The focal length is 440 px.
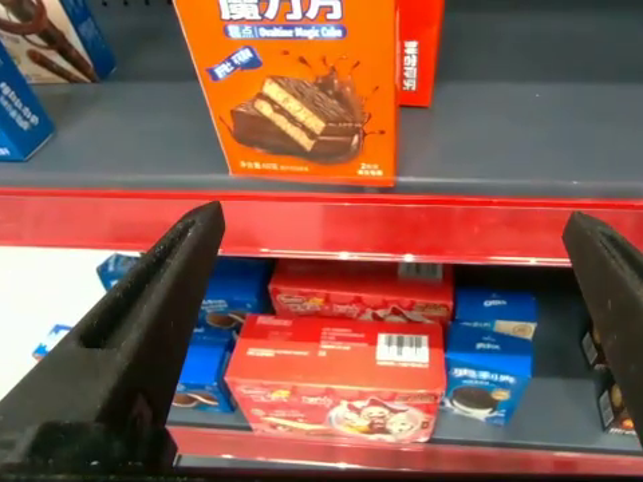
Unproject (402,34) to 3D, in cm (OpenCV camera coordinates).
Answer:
(5.5, -13.7, 28.7)

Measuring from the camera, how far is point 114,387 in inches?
2.93

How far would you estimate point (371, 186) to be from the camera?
0.263m

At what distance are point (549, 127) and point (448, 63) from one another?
121 millimetres

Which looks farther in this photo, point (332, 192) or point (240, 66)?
point (332, 192)

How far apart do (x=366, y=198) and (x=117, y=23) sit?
0.402m

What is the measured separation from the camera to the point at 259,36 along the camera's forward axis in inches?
8.35

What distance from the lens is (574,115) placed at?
29.3cm

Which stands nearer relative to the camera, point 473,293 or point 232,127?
point 232,127

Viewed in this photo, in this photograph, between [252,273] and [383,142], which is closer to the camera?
[383,142]

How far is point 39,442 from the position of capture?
0.065m

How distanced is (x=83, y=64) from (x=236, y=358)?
0.321 metres

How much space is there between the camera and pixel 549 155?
264 millimetres

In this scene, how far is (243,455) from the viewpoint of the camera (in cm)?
60.4

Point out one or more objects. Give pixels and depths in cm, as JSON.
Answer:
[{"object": "orange wafer box", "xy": [290, 83], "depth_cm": 22.6}]

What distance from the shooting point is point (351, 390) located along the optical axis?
1.526ft

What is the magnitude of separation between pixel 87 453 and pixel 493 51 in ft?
1.359

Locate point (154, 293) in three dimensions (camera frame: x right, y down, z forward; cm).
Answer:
(-3.5, 1.1, 9.4)
